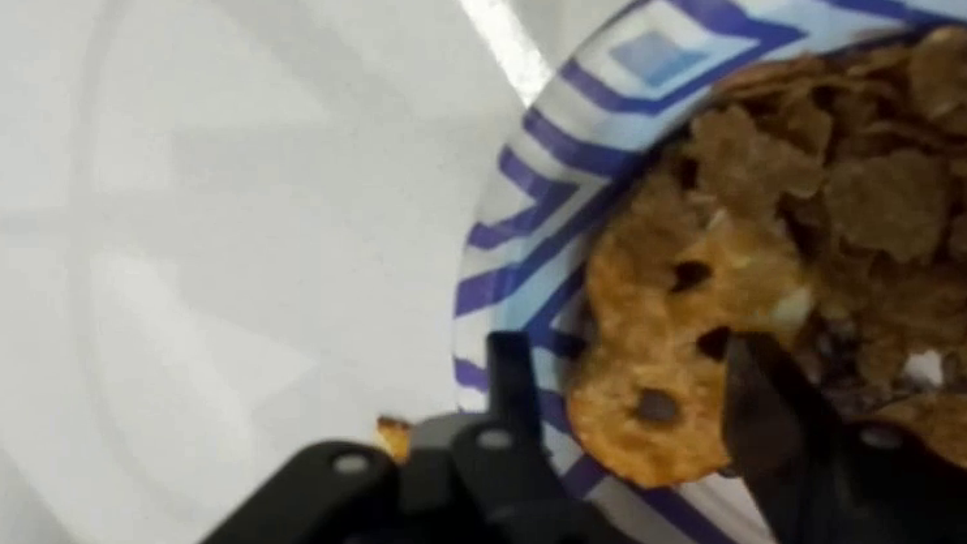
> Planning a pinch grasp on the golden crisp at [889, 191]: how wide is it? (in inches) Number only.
0.8
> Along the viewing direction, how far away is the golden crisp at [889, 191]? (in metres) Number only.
0.155
